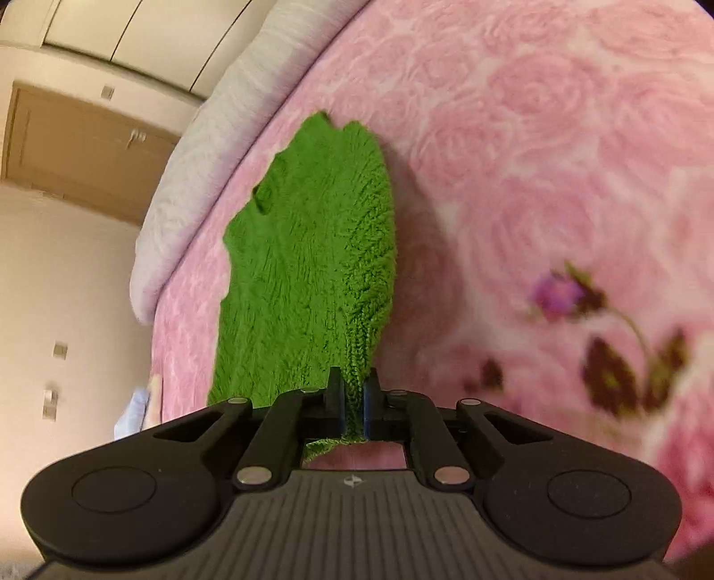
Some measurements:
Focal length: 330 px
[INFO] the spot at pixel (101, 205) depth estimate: 75.4 in.
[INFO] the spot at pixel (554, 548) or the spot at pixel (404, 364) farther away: The spot at pixel (404, 364).
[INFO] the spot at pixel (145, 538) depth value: 1.4 in.
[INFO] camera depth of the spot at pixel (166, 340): 36.5 in.
